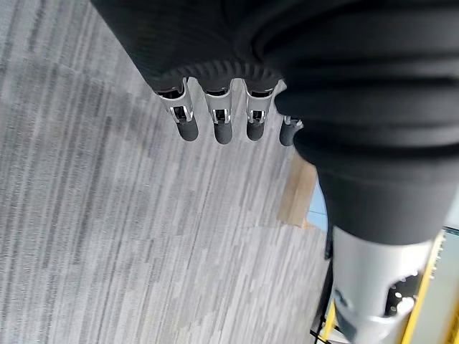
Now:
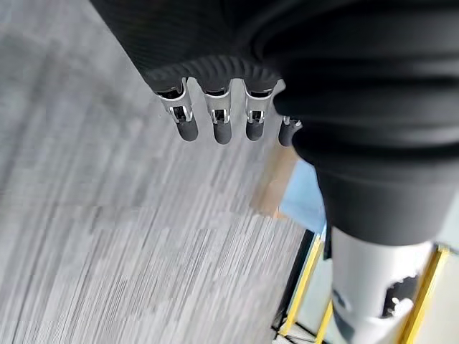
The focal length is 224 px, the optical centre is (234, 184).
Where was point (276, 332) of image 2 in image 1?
[316, 337]
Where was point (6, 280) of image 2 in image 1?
[88, 306]
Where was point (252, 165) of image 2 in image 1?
[276, 181]
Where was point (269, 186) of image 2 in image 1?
[293, 198]
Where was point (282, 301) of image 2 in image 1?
[319, 306]
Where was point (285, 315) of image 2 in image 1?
[324, 320]
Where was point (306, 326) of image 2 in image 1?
hidden
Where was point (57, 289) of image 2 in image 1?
[124, 309]
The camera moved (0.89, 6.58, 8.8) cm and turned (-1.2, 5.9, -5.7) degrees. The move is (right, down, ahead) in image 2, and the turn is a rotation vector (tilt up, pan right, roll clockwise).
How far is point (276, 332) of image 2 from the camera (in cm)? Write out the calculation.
Match in image 1: (316, 337)
Lens distortion: small
Corrected for the turn = (316, 337) rotated by (1.2, -5.9, 5.7) degrees = (275, 332)
Parallax in x = 275 - 276 = -1 px, too small to triangulate
Depth by eye ~ 229.4 cm
